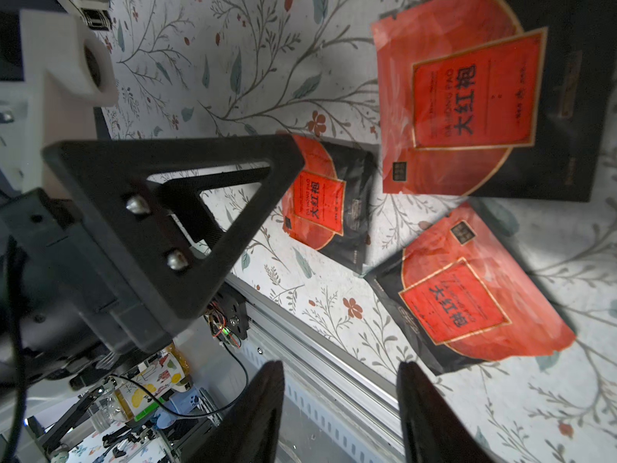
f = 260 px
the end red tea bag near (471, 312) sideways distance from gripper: 7.0 centimeters to the right
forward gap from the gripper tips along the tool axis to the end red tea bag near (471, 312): 4.7 centimeters
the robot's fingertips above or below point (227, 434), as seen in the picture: above
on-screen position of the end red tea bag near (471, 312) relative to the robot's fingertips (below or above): above
